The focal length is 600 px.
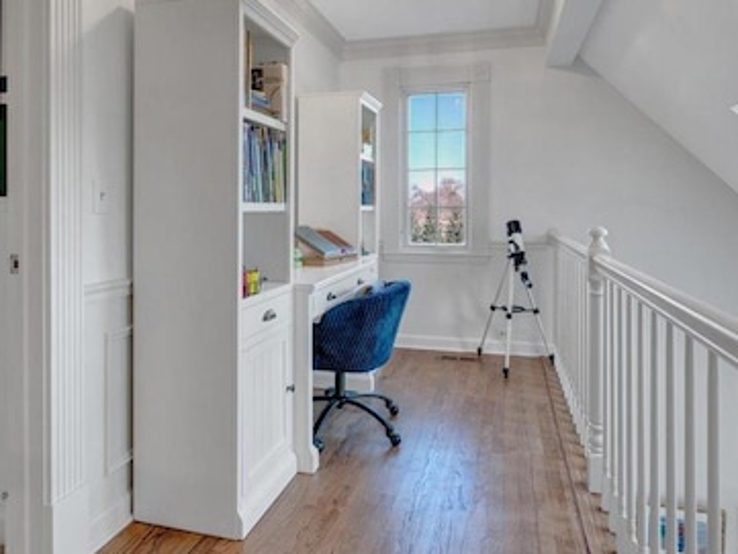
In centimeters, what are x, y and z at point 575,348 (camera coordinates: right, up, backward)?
(105, -35, -311)

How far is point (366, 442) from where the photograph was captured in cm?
294

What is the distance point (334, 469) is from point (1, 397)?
1.33m

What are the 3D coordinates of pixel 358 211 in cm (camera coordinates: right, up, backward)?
(-6, 40, -349)

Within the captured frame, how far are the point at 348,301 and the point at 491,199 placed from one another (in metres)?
2.10

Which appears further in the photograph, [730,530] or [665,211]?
[665,211]

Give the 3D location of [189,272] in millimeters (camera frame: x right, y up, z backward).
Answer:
(-632, 21, -2087)

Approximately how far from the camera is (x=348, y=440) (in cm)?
297

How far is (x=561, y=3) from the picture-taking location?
10.0ft

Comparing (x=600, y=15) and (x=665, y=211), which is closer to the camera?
(x=600, y=15)

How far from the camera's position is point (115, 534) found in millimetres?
2131

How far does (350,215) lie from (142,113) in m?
1.61

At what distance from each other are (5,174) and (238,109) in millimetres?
772

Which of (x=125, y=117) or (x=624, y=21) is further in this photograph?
(x=624, y=21)

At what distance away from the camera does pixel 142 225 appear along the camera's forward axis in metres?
2.12

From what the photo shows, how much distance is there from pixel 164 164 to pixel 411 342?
2.96 metres

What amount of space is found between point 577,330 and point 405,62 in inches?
101

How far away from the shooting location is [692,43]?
263cm

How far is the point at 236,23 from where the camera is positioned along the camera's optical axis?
6.41 ft

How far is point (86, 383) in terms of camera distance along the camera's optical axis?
196 cm

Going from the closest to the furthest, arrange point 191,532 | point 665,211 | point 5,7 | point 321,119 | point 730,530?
1. point 5,7
2. point 191,532
3. point 730,530
4. point 321,119
5. point 665,211

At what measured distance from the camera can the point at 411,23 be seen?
4068mm

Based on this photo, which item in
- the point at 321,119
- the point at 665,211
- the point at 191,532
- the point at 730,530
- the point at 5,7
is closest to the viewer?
the point at 5,7
